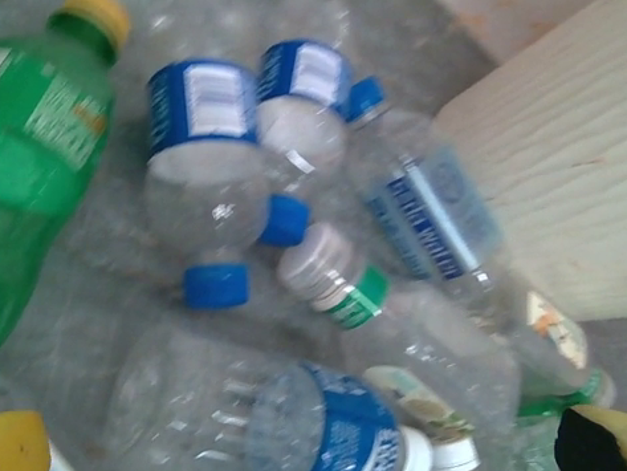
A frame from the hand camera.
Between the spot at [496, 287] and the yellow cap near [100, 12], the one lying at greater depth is the spot at [496, 287].
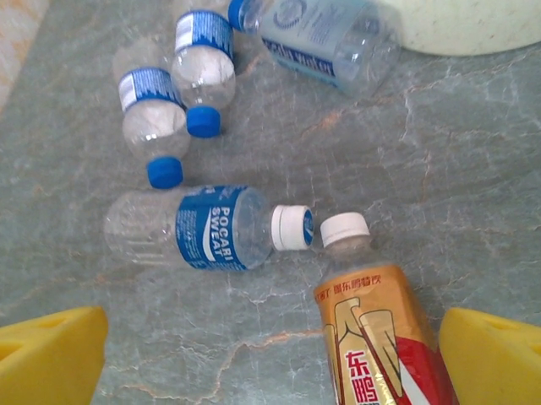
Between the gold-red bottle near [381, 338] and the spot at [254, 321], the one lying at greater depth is the spot at [254, 321].
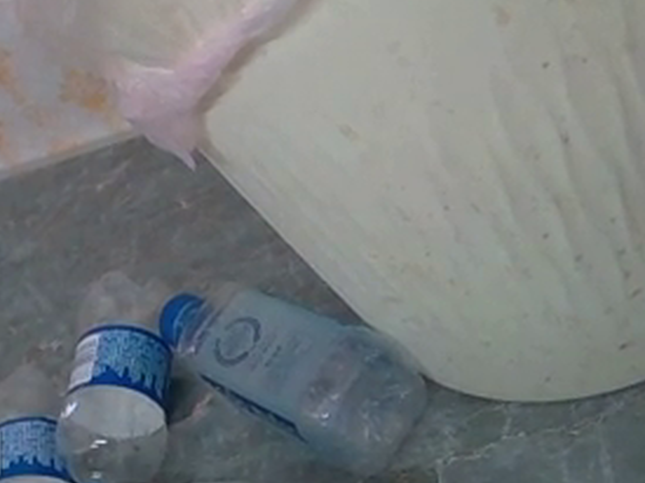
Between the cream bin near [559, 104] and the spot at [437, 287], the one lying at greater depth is the spot at [437, 287].
